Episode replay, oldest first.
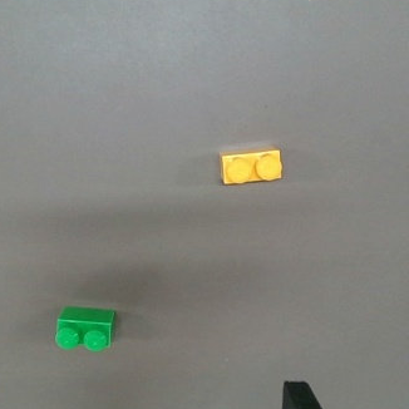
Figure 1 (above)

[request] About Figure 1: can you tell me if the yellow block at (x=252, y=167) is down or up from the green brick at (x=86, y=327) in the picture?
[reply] up
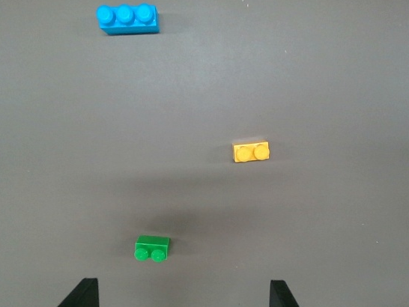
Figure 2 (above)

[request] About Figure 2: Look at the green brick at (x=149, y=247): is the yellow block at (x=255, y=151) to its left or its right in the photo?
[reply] right
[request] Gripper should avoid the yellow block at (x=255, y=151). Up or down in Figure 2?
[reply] down
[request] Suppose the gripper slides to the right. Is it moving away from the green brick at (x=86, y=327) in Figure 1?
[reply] Yep
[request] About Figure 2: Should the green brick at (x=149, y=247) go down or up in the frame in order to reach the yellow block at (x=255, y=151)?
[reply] up
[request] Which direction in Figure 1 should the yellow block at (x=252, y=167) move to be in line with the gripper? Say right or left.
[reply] left
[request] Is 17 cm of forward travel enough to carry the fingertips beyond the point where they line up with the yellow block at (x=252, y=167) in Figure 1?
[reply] Nope
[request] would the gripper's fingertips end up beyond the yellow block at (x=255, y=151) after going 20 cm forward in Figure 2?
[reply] Nope
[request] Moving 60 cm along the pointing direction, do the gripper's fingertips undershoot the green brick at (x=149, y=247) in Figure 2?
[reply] Nope
